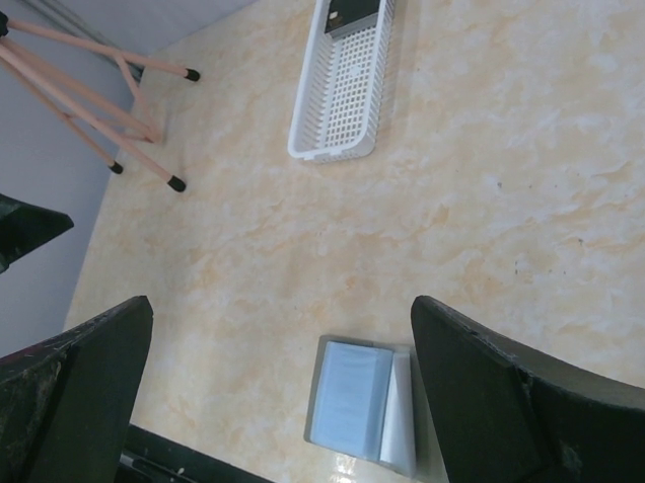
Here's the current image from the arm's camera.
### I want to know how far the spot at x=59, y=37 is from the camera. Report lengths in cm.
It's 60.1 centimeters away.

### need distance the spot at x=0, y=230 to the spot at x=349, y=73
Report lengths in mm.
Best guess: 423 millimeters.

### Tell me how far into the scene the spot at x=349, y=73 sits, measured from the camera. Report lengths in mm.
About 560 millimeters.

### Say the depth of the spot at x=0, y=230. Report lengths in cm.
Roughly 35.0 centimeters from the viewpoint.

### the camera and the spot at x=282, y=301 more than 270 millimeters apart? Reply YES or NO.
YES

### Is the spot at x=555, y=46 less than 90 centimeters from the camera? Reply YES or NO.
YES

